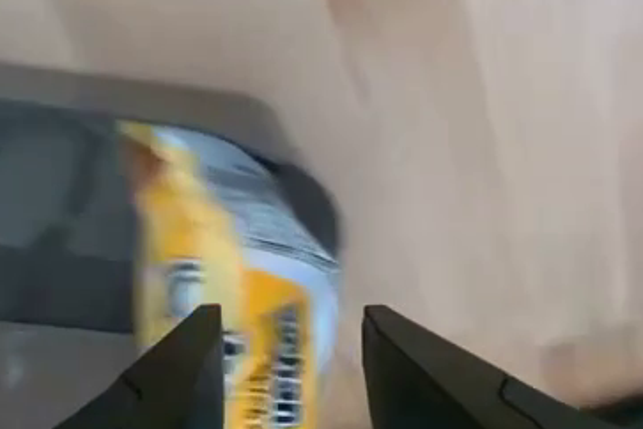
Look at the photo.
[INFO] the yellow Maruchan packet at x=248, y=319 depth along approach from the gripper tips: 3.9 cm
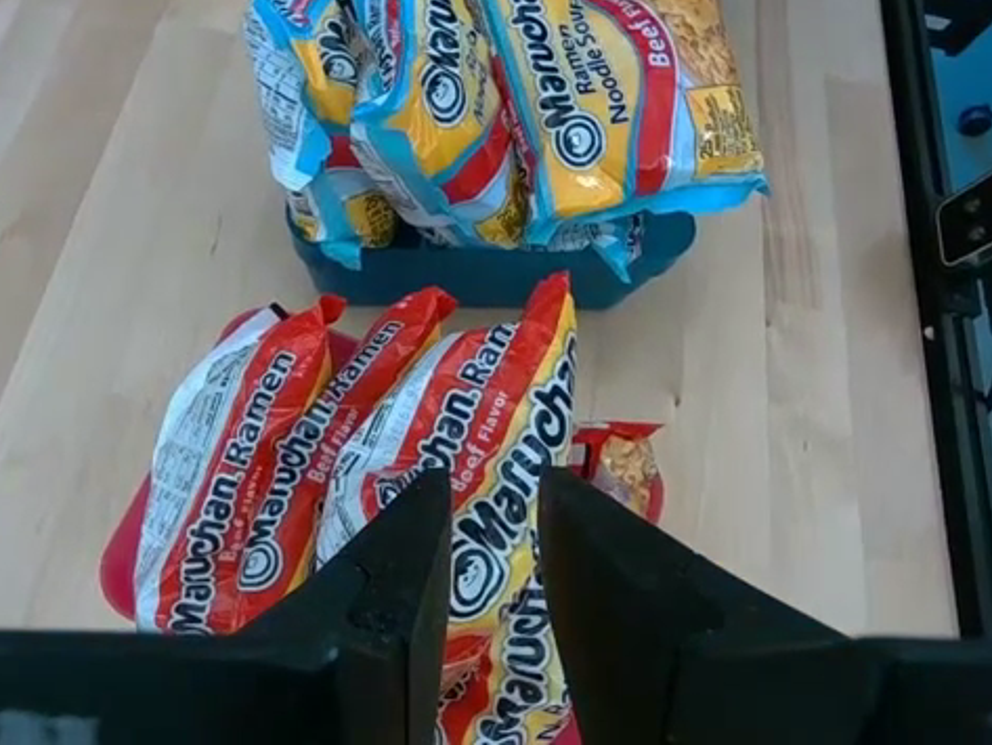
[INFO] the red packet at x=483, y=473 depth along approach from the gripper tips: 6.9 cm
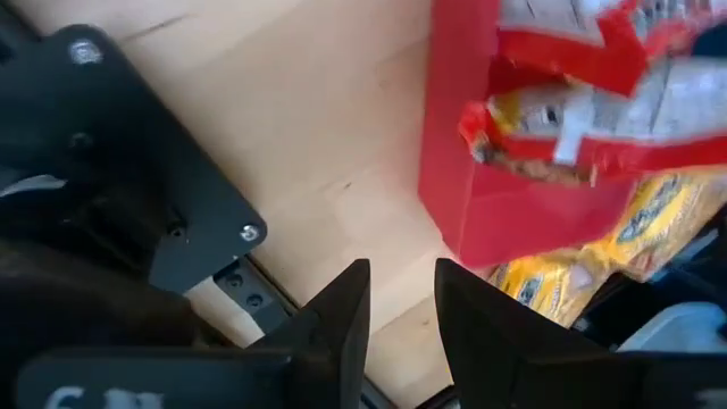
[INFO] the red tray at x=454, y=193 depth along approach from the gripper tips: 9.5 cm
